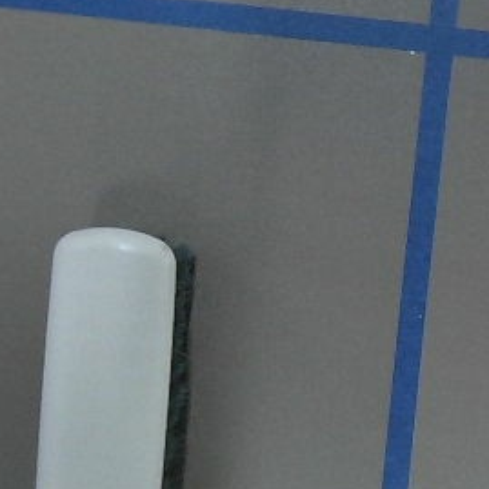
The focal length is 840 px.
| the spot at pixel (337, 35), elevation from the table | 0.000 meters |
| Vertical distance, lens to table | 0.317 meters |
